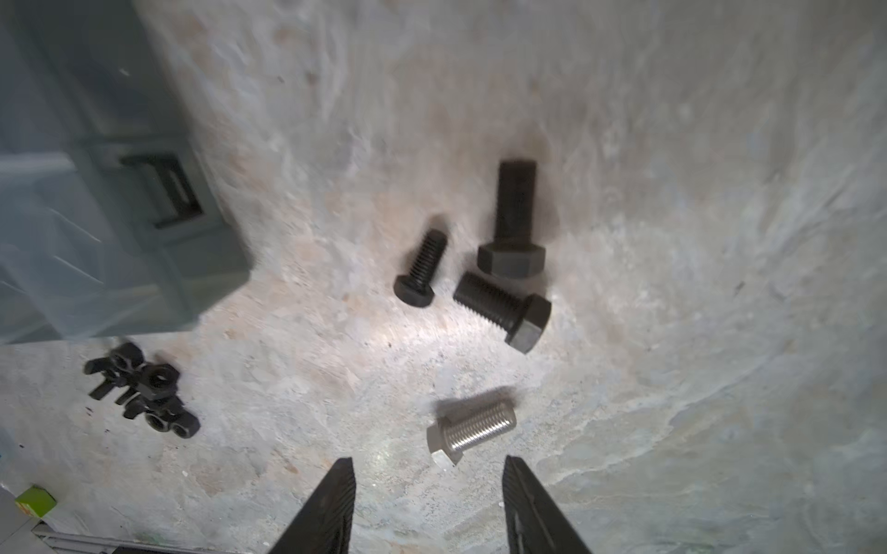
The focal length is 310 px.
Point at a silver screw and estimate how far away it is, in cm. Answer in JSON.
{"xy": [451, 437], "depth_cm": 17.6}
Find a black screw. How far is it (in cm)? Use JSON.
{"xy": [414, 291], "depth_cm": 14.0}
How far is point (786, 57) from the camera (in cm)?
9.4
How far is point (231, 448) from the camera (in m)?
0.27
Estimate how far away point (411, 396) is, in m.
0.19
